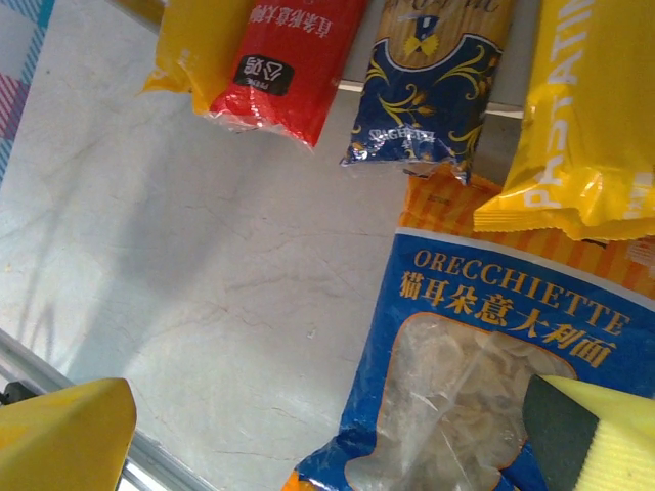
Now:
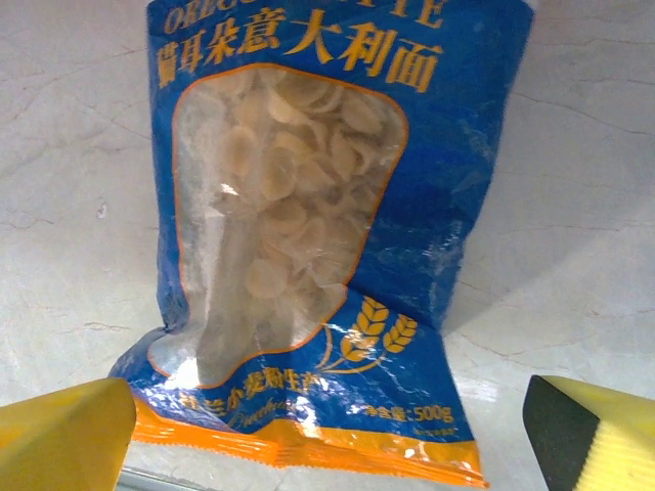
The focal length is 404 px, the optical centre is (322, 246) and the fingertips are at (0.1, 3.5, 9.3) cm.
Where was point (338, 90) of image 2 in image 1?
[532, 348]
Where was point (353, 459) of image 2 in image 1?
out of view
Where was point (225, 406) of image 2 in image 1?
out of view
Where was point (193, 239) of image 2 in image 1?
[396, 401]
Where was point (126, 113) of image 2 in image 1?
[349, 273]
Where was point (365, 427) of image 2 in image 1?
out of view
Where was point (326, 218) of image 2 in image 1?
[496, 416]
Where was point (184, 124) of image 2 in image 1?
[415, 329]
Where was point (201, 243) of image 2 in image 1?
[402, 407]
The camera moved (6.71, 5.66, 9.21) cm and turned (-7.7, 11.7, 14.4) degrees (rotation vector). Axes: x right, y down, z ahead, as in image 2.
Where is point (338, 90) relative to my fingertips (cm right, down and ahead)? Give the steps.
Match in image 1: (532, 348)
Lens distortion: small
With the camera's turn undone = (532, 348) rotated by (7.7, -11.7, -14.4) degrees = (444, 246)
Shift in y = 246 − 90 = 156 px
Pixels from centre = 246 − 246 = 0 px
Depth = (focal length × move down − pixels from centre × move ahead) ÷ shift = (404 × 5.66 − 0 × 9.21) ÷ 156 = (2286.64 − 0) ÷ 156 = 2286.64 ÷ 156 = 14.7 cm
Right of the camera = (x − centre x) × depth ÷ focal length = (338 − 322) × 14.7 ÷ 404 = 0.6 cm
Down from the camera = (y − centre y) × depth ÷ focal length = (90 − 246) × 14.7 ÷ 404 = -5.7 cm
From the fingertips = (right, down, depth) − fingertips = (0.6, -5.7, 14.7) − (0.1, 3.5, 9.3) = (0.5, -9.2, 5.4) cm
If I closed now, would that point be between the fingertips? no
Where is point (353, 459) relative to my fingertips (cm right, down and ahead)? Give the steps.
Match in image 1: out of view, so can't triangulate
Depth ≈ 16.3 cm
Right of the camera = (x − centre x) × depth ÷ focal length = (353 − 322) × 16.3 ÷ 404 = 1.3 cm
Down from the camera = (y − centre y) × depth ÷ focal length = (459 − 246) × 16.3 ÷ 404 = 8.6 cm
From the fingertips = (right, down, depth) − fingertips = (1.3, 8.6, 16.3) − (0.1, 3.5, 9.3) = (1.2, 5.1, 7.0) cm
If I closed now, would that point be between the fingertips? no
